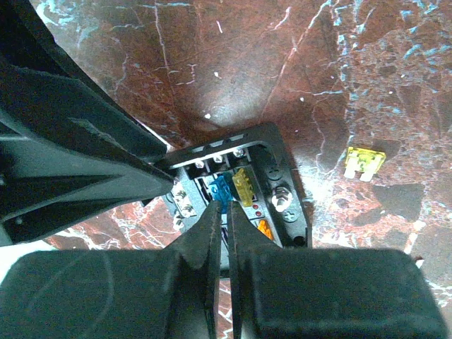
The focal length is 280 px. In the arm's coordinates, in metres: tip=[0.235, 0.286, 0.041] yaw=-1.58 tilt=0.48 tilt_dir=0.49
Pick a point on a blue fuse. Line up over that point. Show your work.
Blue fuse: at (219, 187)
Where the gripper would land: (221, 197)
Error right in the picture: about -0.001 m
Error up in the picture: about 0.007 m
Picture right, in the arm's axes = (cos(yaw), sin(yaw)) = (cos(-1.58), sin(-1.58)) = (-0.009, -1.000)
Picture up, in the arm's axes = (-sin(yaw), cos(yaw)) = (1.000, -0.009)
Move = error right * picture right + error up * picture up = -0.001 * (-0.009, -1.000) + 0.007 * (1.000, -0.009) = (0.007, 0.001) m
New position = tip + move = (0.235, 0.286) + (0.007, 0.001) = (0.242, 0.287) m
Length of the move = sqrt(0.007^2 + 0.001^2) = 0.007 m
Already lined up (within 0.02 m)? 0.007 < 0.02, so yes
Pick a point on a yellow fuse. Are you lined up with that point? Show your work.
Yellow fuse: at (241, 180)
Where the gripper would land: (221, 197)
Error right in the picture: about 0.011 m
Error up in the picture: about 0.012 m
Picture right, in the arm's axes = (cos(yaw), sin(yaw)) = (cos(-1.58), sin(-1.58)) = (-0.009, -1.000)
Picture up, in the arm's axes = (-sin(yaw), cos(yaw)) = (1.000, -0.009)
Move = error right * picture right + error up * picture up = 0.011 * (-0.009, -1.000) + 0.012 * (1.000, -0.009) = (0.012, -0.011) m
New position = tip + move = (0.235, 0.286) + (0.012, -0.011) = (0.247, 0.275) m
Length of the move = sqrt(0.012^2 + (-0.011)^2) = 0.016 m
Lined up (within 0.02 m)? 0.016 < 0.02, so yes
